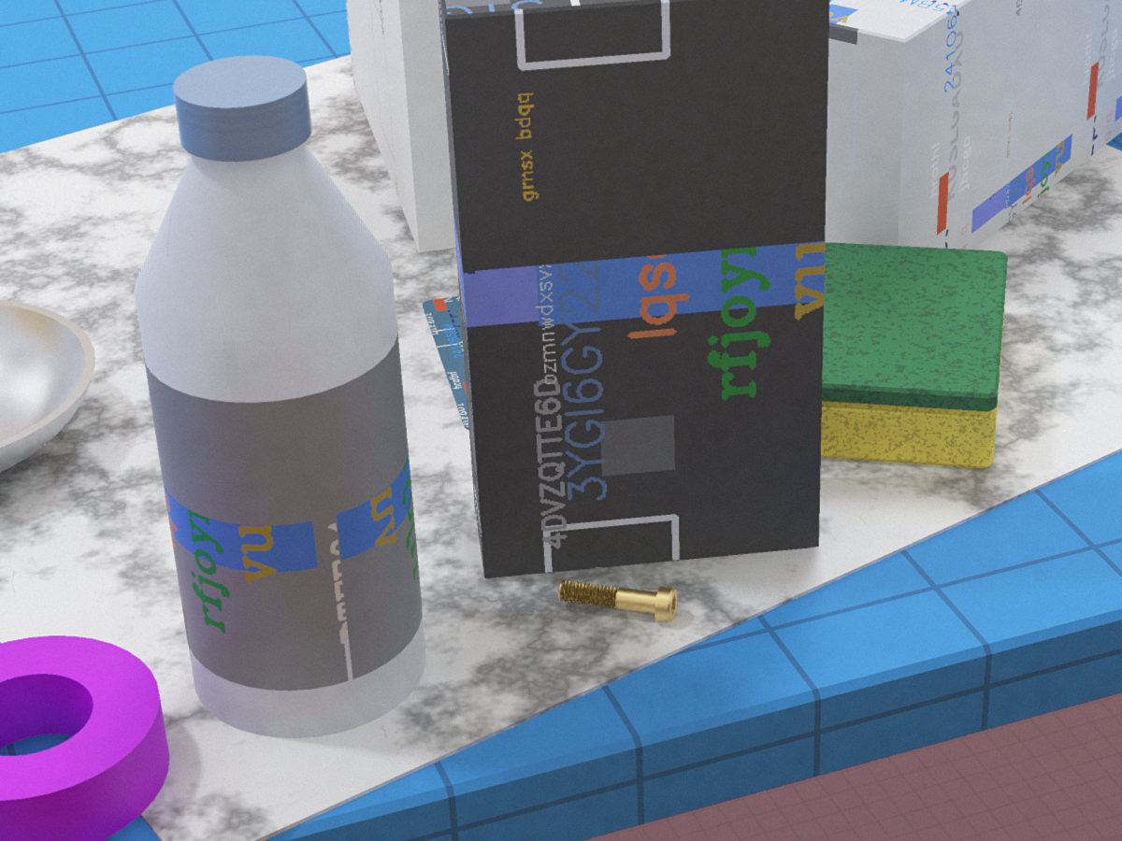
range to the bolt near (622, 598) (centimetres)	61.5
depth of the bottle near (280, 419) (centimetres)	53.3
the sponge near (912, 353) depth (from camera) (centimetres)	68.2
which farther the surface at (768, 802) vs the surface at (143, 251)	surface at (768, 802)
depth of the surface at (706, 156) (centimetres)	57.8
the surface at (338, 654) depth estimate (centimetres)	57.0
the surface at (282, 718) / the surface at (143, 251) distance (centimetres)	28.6
